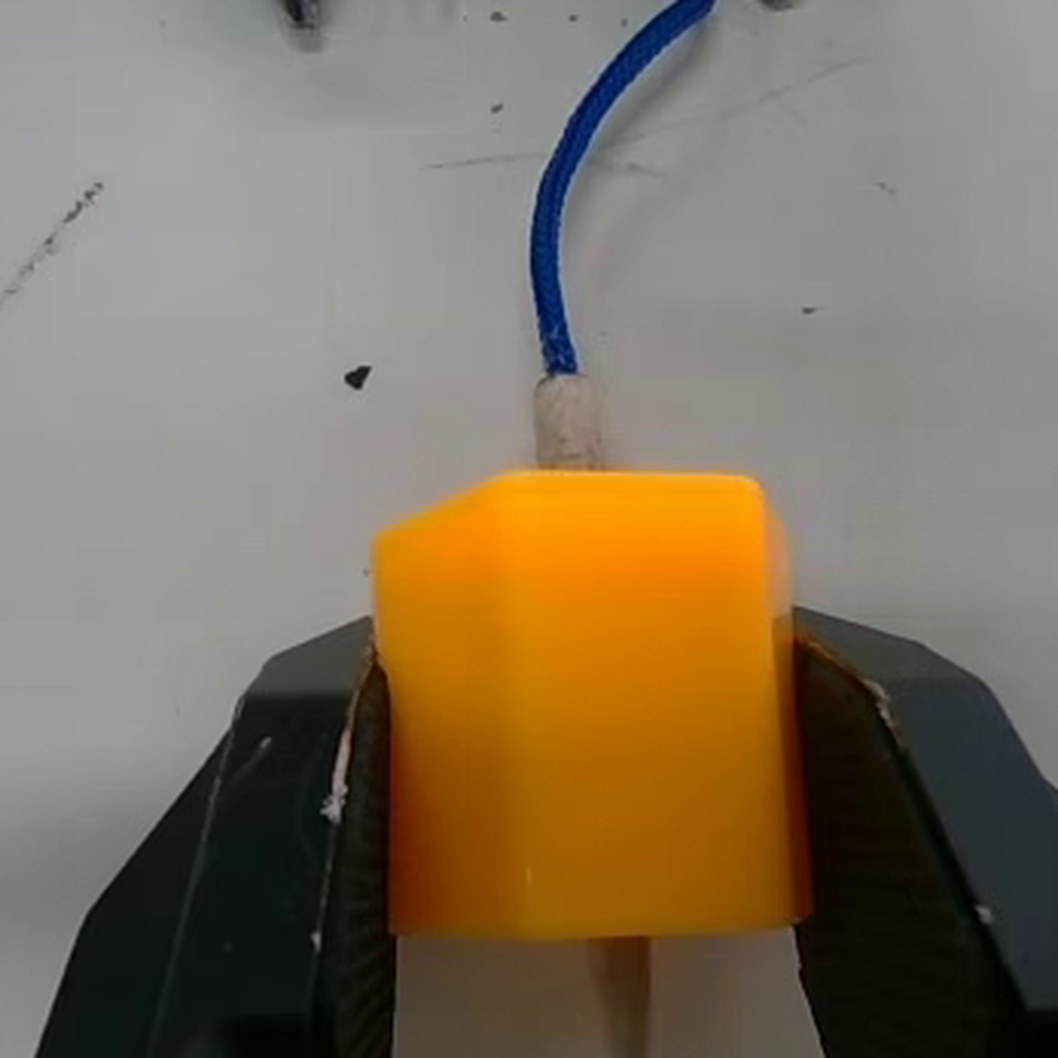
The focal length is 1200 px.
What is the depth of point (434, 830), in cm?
8.0
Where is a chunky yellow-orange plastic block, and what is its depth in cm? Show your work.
Position in the image: (577, 620)
Opposite edges: (576, 473), (600, 933)
Size in the image = √((600 − 576)² + (933 − 473)²) = 461 px
True size ≈ 2.9 cm
Distance = focal length × true size ÷ size in the image = 1200 × 2.9 ÷ 461 = 7.5 cm
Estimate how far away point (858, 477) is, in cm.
10.6
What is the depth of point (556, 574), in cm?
7.8
